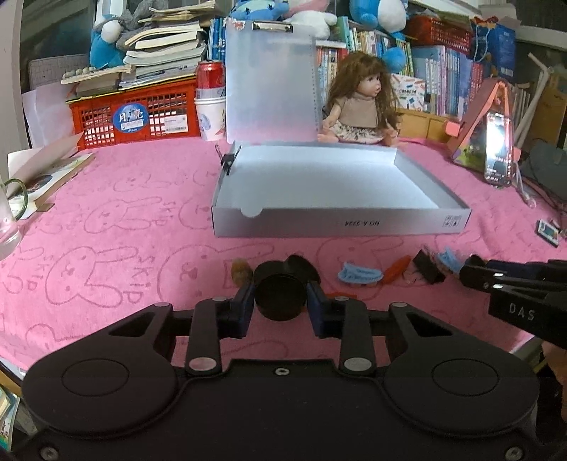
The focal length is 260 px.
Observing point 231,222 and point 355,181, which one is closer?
point 231,222

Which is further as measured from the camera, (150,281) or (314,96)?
(314,96)

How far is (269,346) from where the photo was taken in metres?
0.16

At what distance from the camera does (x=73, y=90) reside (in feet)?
1.55

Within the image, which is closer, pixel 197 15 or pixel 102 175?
pixel 102 175

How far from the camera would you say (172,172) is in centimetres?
39.9

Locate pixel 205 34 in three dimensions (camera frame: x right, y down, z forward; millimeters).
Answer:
(-185, -457, 501)

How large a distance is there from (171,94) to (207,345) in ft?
2.08

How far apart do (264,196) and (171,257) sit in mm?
142

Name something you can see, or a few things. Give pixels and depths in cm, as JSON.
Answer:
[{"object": "red crate", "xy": [135, 117], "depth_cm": 55.6}, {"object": "blue hair clip", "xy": [360, 273], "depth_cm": 20.6}, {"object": "open white box", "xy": [340, 223], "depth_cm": 25.7}, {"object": "black binder clip", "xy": [427, 266], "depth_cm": 21.7}, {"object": "black round container", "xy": [281, 296], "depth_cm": 16.0}]

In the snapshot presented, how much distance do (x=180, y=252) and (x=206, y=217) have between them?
0.06 metres

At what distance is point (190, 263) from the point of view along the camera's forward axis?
0.739 ft

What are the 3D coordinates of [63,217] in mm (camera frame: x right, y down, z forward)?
(-305, -9, 276)

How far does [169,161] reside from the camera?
445 mm

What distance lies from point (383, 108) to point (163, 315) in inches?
24.85

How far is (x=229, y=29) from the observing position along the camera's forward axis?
487 mm

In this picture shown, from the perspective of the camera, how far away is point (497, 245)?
0.866 feet

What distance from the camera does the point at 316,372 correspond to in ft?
0.19
